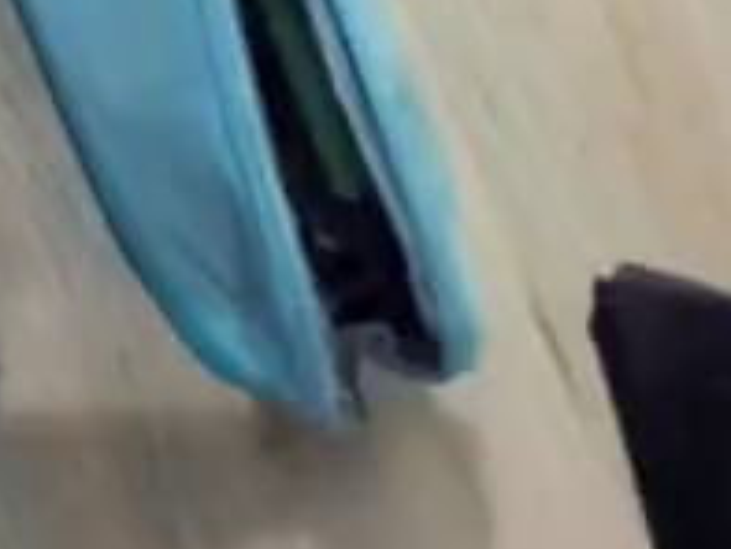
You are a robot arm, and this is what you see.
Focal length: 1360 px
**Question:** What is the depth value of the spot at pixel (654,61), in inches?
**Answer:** 16 inches.

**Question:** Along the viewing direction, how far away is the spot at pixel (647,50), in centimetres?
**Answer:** It's about 41 centimetres away.

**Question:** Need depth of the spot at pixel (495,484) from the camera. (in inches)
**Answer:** Maybe 15 inches.

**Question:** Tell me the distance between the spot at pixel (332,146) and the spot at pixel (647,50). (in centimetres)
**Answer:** roughly 13 centimetres

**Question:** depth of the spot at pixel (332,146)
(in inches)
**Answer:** Roughly 13 inches from the viewpoint.

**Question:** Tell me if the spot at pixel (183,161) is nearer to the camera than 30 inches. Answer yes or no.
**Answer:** yes

